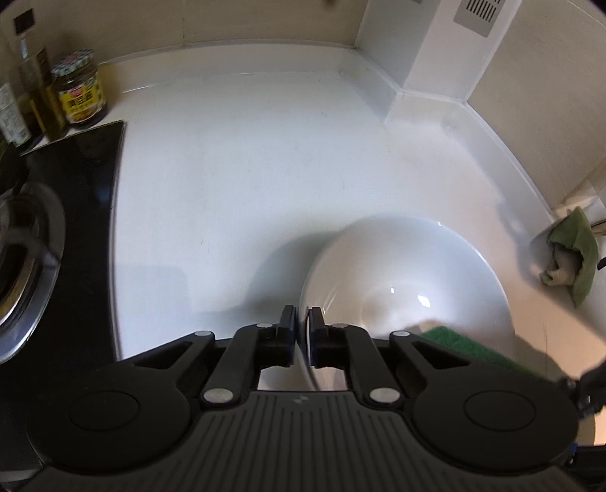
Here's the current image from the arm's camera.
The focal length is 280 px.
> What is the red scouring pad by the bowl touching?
The pad is green, not red.
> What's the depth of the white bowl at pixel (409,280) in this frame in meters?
Roughly 0.207 m
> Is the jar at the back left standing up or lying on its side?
The jar is standing upright.
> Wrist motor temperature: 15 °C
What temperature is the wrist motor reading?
15 °C
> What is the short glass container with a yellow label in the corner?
A jar with a lid
